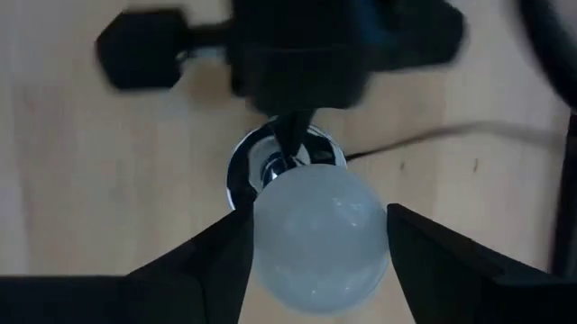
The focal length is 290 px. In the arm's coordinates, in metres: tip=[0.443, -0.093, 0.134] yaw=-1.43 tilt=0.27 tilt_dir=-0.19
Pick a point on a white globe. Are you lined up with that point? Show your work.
White globe: pixel (322, 236)
Spot straight below the gripper: (318, 213)
Offset right in the image ≈ 0.000 m
Offset up in the image ≈ -0.006 m
Image right, in the arm's axes = (cos(yaw), sin(yaw)) = (cos(-1.43), sin(-1.43)) = (0.140, -0.990)
Image up, in the arm's axes = (-sin(yaw), cos(yaw)) = (0.990, 0.140)
Move = offset right × image right + offset up × image up = 0.000 × (0.140, -0.990) + (-0.006) × (0.990, 0.140) = (-0.006, -0.001) m
New position = tip + move = (0.443, -0.093) + (-0.006, -0.001) = (0.437, -0.094) m
Distance to move = √((-0.006)² + (-0.001)²) = 0.006 m
Lined up (within 0.02 m)? 0.006 < 0.02, so yes
